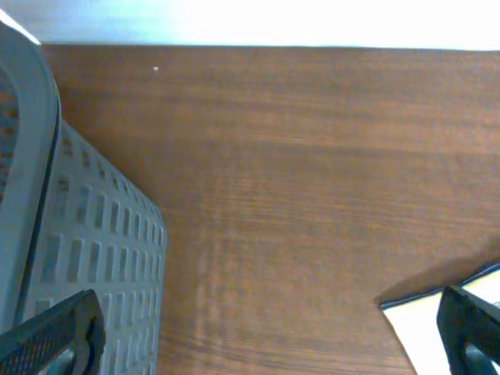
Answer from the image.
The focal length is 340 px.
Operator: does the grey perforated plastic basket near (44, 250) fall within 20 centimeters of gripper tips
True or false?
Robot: true
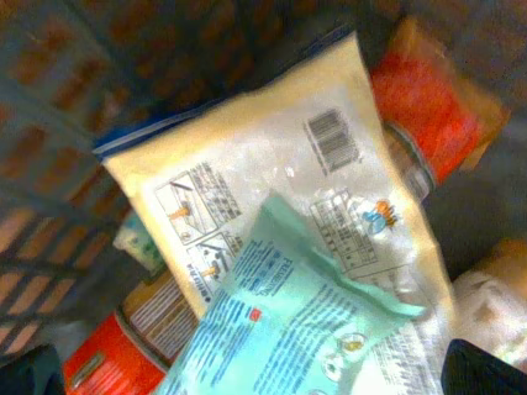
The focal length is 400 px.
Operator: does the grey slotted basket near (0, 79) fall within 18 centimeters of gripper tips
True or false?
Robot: true
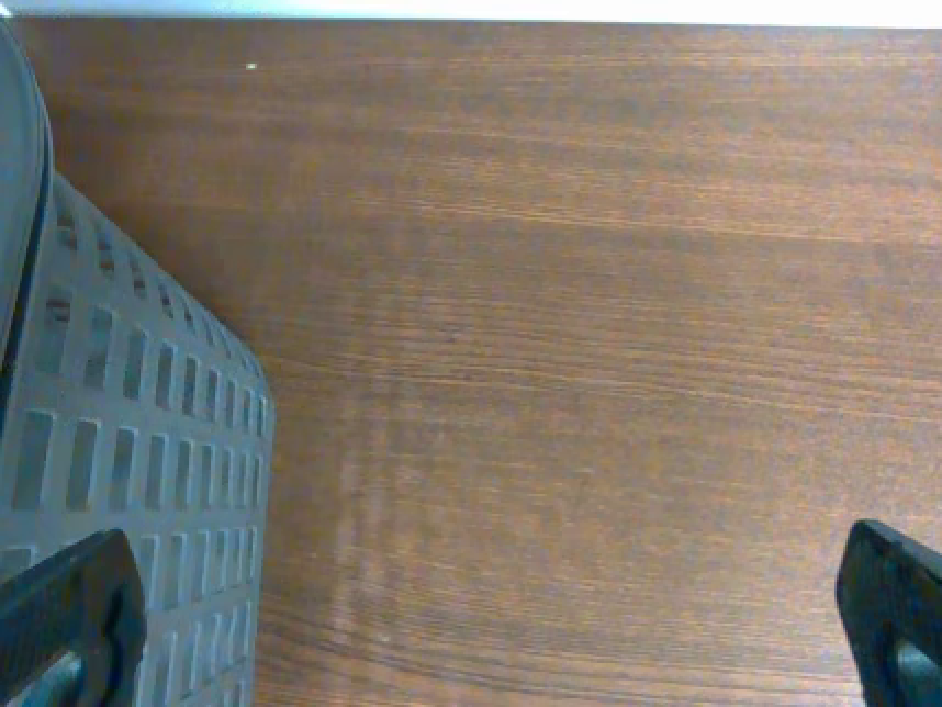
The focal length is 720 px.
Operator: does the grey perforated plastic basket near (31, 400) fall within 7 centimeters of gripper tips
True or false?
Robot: false
